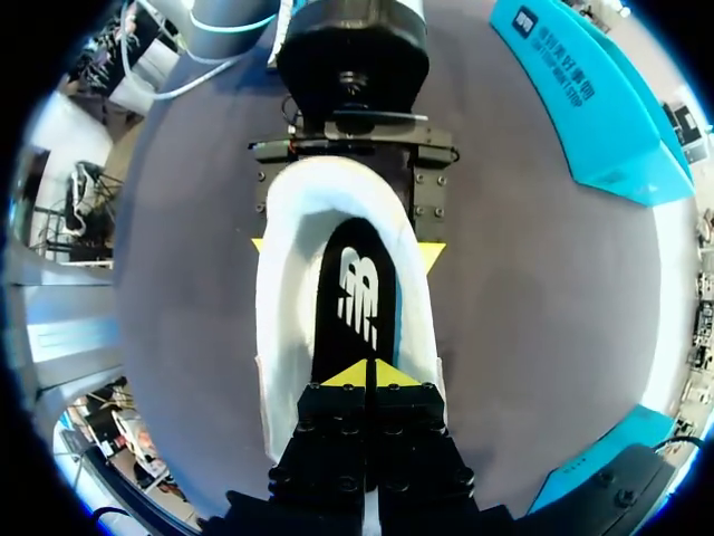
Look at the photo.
(1) i need the depth for the black insole at x=355, y=295
Solution: Approximately 13.2 cm
(2) What's the camera's distance to pixel x=392, y=147?
Solution: Approximately 12.4 cm
(3) What distance is there between the black insole at x=355, y=295 and pixel x=505, y=162?
Solution: Approximately 19.4 cm
(4) For this image, determine the depth of pixel x=505, y=162.
Solution: Approximately 18.6 cm
(5) Find the depth of pixel x=502, y=344.
Solution: Approximately 18.1 cm
(6) Work out how far pixel x=540, y=172 is from the camera's viewpoint.
Solution: Approximately 18.5 cm
